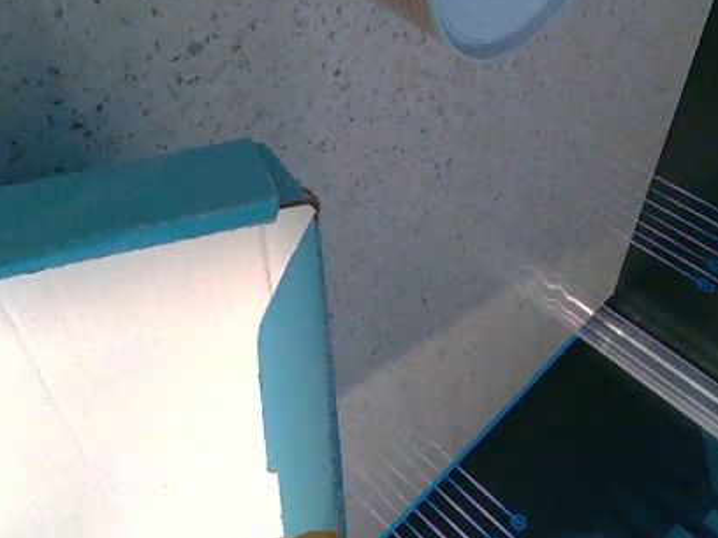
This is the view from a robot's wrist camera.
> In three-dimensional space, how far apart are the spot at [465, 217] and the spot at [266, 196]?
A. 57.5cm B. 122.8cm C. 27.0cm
C. 27.0cm
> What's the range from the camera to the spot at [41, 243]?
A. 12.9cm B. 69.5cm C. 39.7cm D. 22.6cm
A. 12.9cm
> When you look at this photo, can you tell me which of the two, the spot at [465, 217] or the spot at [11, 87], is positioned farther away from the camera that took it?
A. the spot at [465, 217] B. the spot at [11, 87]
A. the spot at [465, 217]
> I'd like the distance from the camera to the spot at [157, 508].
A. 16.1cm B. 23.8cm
B. 23.8cm
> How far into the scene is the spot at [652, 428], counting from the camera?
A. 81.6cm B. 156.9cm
A. 81.6cm
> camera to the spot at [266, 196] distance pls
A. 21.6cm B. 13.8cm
B. 13.8cm
